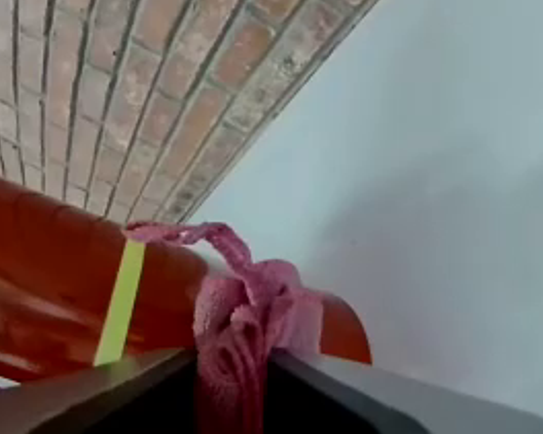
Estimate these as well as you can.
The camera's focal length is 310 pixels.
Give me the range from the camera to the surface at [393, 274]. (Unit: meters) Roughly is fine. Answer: Depth: 0.19 meters.
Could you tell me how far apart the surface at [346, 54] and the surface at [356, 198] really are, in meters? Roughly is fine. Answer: Close to 0.20 meters.
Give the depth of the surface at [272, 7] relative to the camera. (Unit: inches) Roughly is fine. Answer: Close to 13 inches.
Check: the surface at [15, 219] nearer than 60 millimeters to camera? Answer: no
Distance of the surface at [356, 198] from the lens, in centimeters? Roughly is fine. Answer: 25 centimeters or so.
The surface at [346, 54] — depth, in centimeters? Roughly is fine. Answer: Maybe 34 centimeters.
